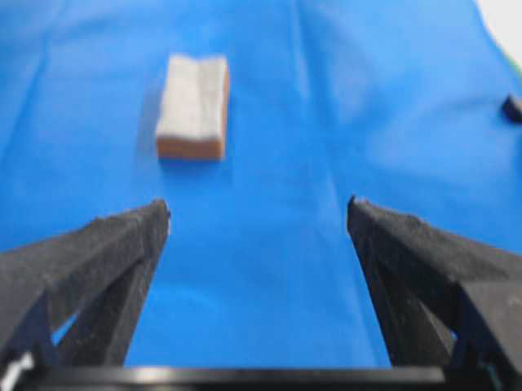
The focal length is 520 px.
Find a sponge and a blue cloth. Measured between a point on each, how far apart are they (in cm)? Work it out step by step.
Sponge: at (193, 106), depth ≈ 44.6 cm
Blue cloth: at (269, 269), depth ≈ 37.4 cm
Gap in the image plane ≈ 14.4 cm
Depth gap = 44.6 - 37.4 = 7.2 cm
Total distance = √(gap in the image plane² + depth gap²) = √(14.4² + 7.2²) = 16.1 cm
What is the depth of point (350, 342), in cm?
34.0
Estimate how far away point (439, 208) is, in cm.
41.6
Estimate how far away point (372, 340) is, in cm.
34.2
